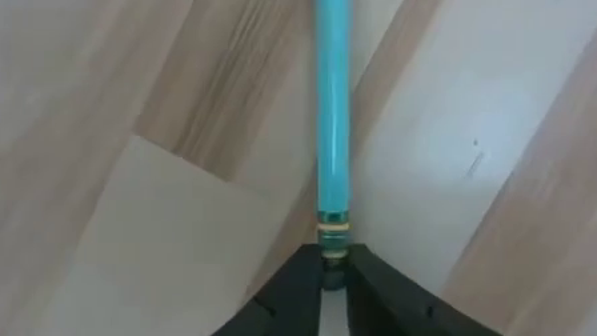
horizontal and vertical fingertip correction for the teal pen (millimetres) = 2 to the left, then 10 up
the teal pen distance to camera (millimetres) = 93
